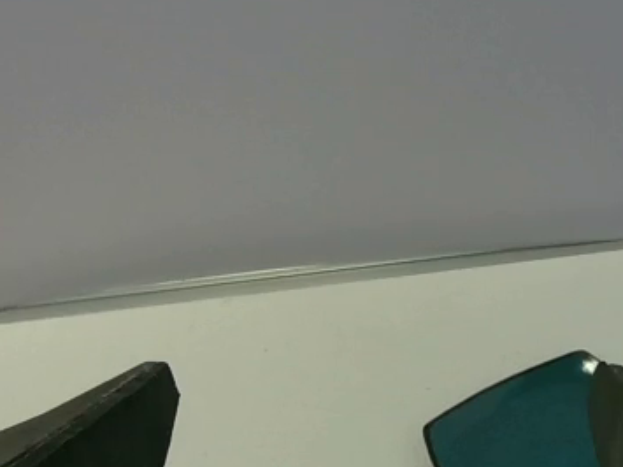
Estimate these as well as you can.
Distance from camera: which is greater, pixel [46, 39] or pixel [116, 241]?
Pixel [116, 241]
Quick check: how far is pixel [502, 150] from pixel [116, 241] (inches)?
Roughly 17.5 inches
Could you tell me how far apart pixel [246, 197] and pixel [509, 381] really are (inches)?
Roughly 13.6 inches
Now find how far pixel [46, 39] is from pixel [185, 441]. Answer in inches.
Roughly 15.4 inches
